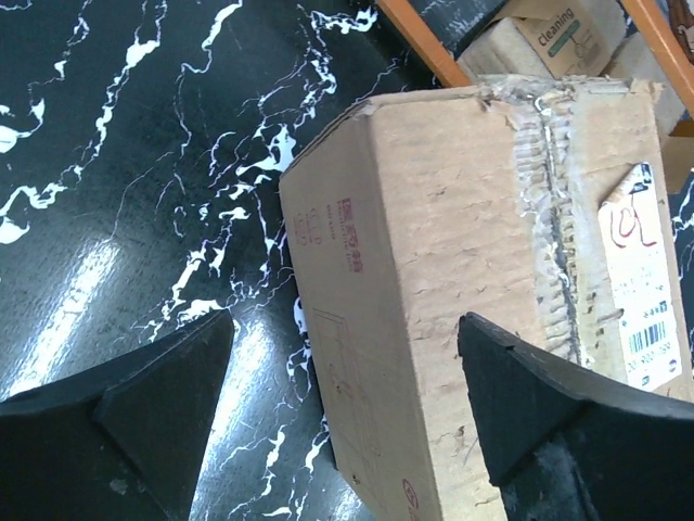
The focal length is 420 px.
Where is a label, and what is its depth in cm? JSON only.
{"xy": [630, 216], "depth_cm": 23.2}
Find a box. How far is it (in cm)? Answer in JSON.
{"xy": [429, 206], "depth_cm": 18.3}
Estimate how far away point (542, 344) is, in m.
0.207
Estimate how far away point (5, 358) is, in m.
0.279
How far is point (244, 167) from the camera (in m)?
0.339
